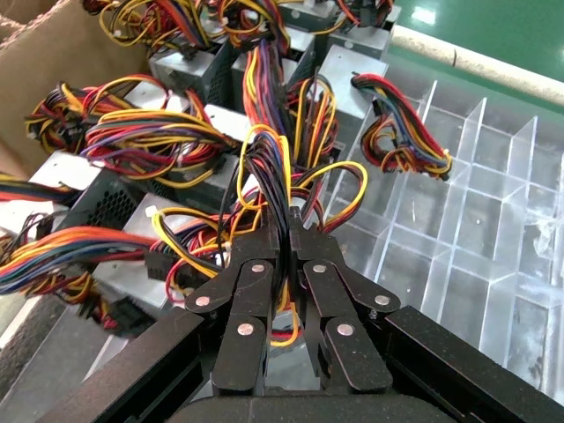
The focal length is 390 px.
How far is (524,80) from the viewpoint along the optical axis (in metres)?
0.569

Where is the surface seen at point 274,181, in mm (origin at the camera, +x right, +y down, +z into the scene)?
(-3, -12, 154)

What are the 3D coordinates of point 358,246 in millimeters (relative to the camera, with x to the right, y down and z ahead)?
(93, 43, 485)

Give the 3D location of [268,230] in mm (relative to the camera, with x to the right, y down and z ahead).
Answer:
(-5, 7, 146)

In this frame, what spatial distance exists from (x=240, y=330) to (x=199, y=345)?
1.3 cm

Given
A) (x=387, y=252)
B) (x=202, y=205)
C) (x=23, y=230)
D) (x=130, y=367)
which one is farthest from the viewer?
(x=387, y=252)

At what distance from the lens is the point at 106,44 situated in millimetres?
431

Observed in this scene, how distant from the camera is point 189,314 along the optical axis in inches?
3.79

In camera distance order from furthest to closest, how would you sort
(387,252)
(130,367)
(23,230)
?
(387,252)
(23,230)
(130,367)

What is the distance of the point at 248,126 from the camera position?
1.211 feet

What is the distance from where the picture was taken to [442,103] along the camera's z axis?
604mm

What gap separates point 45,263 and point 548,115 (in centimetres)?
66.2

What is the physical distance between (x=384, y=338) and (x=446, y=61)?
588 millimetres

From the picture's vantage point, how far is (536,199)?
0.554m

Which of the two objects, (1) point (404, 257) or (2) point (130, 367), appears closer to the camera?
(2) point (130, 367)

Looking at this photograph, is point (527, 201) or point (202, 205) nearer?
point (202, 205)

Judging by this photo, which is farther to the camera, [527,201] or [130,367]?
[527,201]

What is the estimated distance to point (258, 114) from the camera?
12.29 inches

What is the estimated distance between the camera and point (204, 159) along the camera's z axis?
338 millimetres

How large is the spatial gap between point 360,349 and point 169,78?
39.2 centimetres

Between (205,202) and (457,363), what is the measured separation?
12.12 inches

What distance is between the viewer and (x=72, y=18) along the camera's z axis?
384 mm

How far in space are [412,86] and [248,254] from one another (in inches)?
22.00
